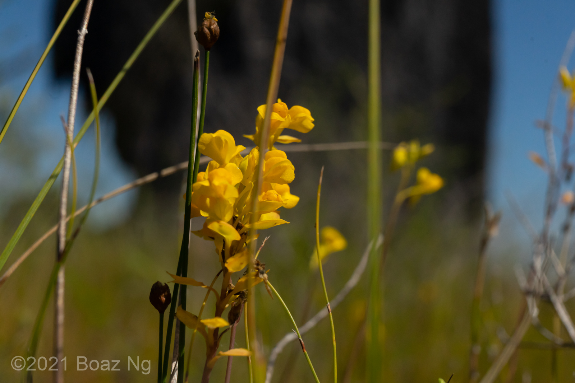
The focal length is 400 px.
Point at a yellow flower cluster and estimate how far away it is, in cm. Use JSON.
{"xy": [238, 185], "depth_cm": 8.5}
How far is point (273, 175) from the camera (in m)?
0.083
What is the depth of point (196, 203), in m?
0.078
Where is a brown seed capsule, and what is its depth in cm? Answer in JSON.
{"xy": [207, 31], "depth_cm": 7.6}
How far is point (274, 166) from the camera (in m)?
0.082
